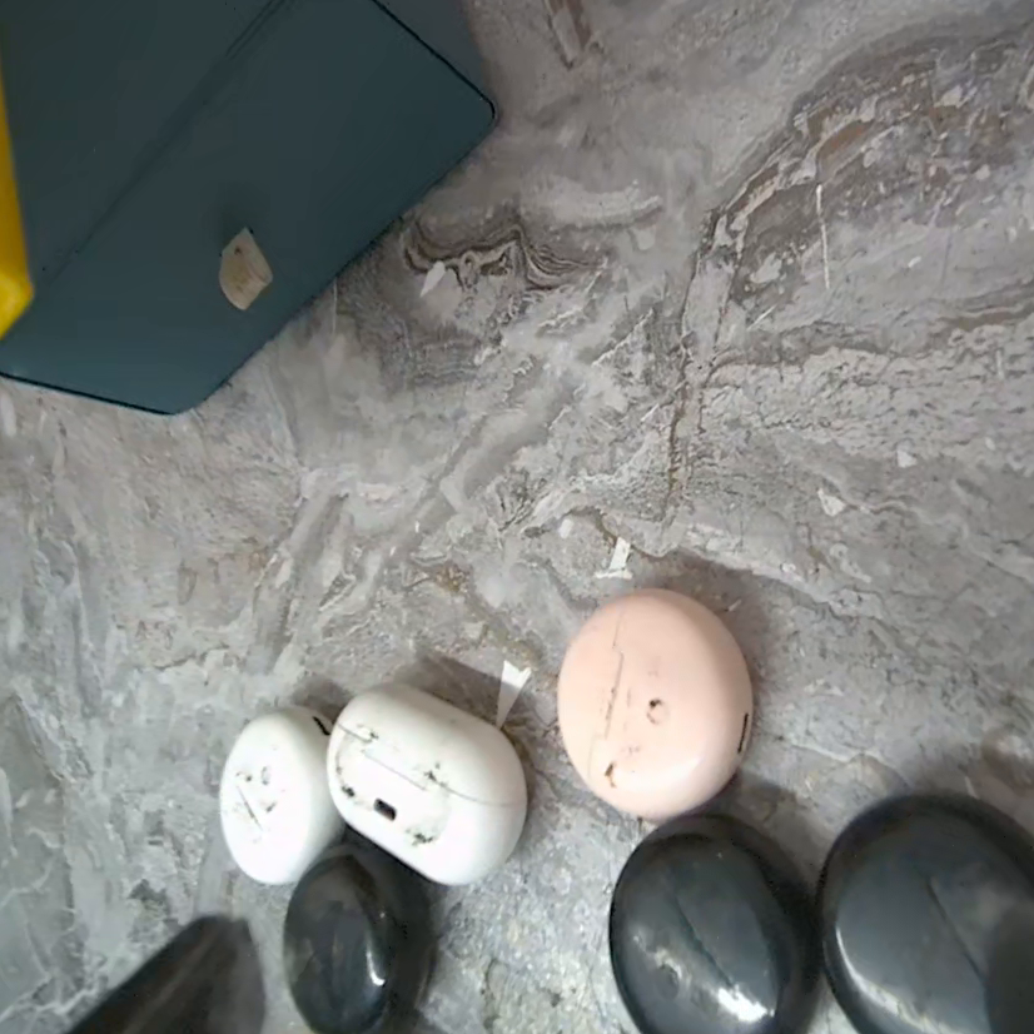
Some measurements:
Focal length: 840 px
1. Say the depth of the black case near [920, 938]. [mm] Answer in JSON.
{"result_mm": 156}
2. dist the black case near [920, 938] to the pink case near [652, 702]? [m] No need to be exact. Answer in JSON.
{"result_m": 0.07}
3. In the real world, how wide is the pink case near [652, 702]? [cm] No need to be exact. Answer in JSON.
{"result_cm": 5}
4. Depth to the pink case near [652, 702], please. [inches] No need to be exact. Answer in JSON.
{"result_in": 8}
